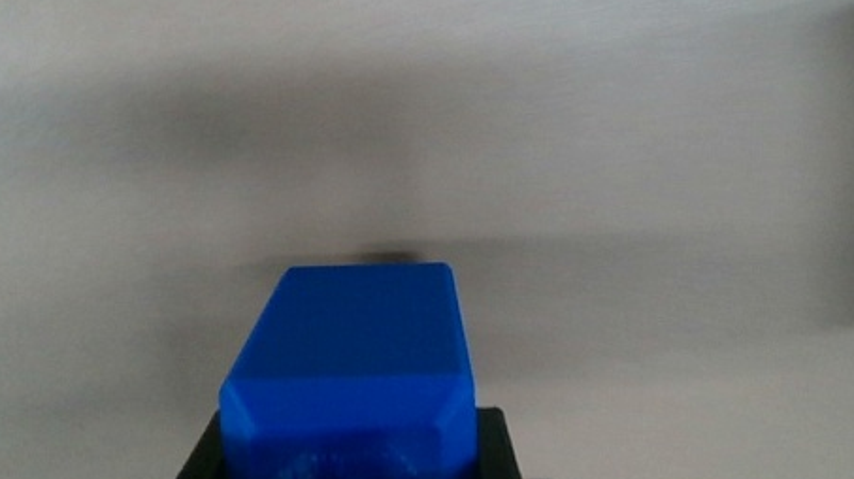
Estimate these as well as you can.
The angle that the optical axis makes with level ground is 74 degrees.
